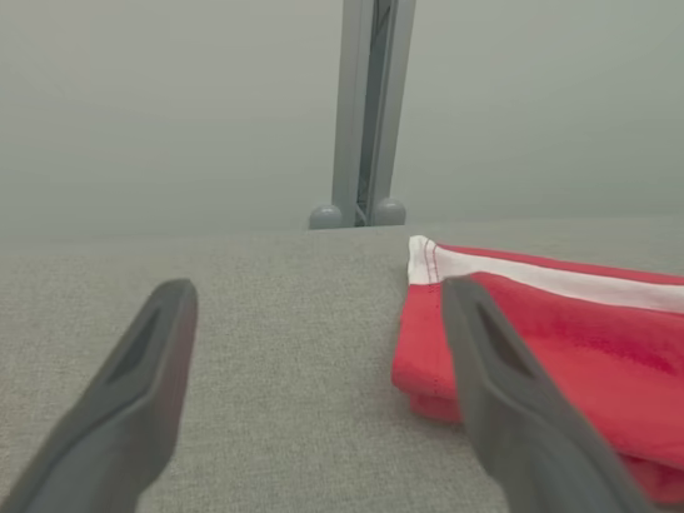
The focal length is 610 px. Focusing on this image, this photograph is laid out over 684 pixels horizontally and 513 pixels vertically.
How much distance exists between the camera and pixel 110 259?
38.4 cm

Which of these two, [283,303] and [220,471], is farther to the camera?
[283,303]

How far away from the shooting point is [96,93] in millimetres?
601

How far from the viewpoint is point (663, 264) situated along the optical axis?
398 millimetres

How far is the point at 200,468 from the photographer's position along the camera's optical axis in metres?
0.240

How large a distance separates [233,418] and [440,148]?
0.518m

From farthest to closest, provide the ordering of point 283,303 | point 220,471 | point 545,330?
1. point 283,303
2. point 545,330
3. point 220,471

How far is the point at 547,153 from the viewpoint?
73.8 centimetres

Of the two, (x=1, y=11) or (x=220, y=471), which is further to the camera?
(x=1, y=11)

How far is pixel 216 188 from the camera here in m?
0.681

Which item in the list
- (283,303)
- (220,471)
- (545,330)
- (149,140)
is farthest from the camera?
(149,140)

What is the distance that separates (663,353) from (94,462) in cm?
26.9

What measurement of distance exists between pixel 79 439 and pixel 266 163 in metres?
0.619

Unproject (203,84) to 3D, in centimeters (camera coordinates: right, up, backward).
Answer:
(-14.0, 17.4, -61.5)

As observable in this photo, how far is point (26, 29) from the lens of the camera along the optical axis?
21.97 inches

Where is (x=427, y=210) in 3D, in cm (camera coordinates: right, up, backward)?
(10.4, 5.6, -75.8)

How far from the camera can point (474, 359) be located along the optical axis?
0.290ft

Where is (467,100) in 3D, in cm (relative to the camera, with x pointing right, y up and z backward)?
(13.9, 17.4, -68.7)

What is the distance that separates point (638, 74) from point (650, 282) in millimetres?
459

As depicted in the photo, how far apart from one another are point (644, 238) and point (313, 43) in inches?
14.26

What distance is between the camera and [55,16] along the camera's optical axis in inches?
21.91

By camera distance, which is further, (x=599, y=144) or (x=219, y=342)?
(x=599, y=144)

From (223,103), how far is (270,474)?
1.545ft
